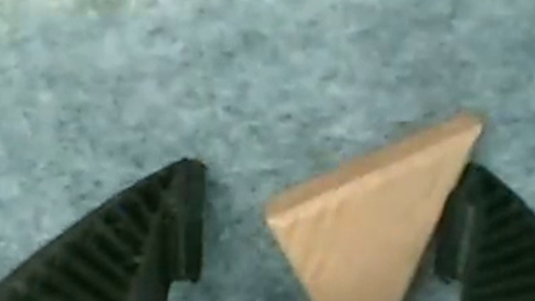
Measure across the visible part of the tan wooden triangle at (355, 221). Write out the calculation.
Physical size ≈ 2.1 cm
Endpoints: (288, 190), (424, 253)
Size in the image = √((424 - 288)² + (253 - 190)²) = 150 px
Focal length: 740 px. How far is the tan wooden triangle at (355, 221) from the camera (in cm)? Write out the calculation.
Distance from the camera = focal length · physical size / size in the image = 740 · 2.1 / 150 = 10.4 cm
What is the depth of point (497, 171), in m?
0.11
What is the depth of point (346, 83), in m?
0.11
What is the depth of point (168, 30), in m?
0.10
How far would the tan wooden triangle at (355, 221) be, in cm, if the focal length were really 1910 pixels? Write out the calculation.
Distance from the camera = focal length · physical size / size in the image = 1910 · 2.1 / 150 = 26.7 cm
